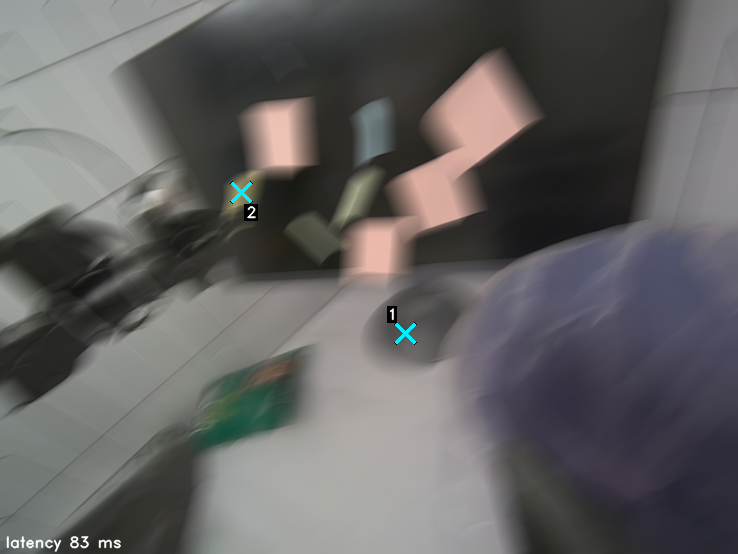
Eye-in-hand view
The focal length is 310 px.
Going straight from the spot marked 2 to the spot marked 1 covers 39.4 cm.
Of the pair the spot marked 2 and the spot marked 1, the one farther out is the spot marked 1.
